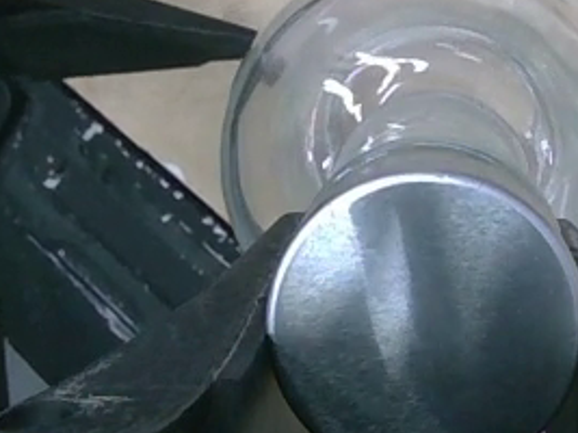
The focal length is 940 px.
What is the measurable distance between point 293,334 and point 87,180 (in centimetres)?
33.2

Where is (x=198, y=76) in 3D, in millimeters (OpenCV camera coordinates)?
(-36, -58, 398)

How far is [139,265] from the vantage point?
16.39 inches

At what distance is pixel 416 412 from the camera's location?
10.9 centimetres

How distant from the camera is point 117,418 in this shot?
0.080 m

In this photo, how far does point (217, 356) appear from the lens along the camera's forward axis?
0.096m

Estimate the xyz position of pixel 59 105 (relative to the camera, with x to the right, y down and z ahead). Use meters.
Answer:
(-0.100, -0.050, 0.434)

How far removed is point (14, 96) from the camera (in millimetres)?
440

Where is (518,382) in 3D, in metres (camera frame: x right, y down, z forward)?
(0.026, 0.019, 0.106)

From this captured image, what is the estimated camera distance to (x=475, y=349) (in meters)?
0.107

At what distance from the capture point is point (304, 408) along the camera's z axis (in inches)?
4.32

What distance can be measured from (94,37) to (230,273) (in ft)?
0.478

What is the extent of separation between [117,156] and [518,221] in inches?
13.09

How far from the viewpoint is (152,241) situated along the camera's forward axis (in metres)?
0.413

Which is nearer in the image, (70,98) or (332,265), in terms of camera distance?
(332,265)

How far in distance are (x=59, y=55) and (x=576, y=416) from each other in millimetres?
191

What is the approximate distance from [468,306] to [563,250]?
0.041 feet

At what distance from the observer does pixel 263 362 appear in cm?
10.3
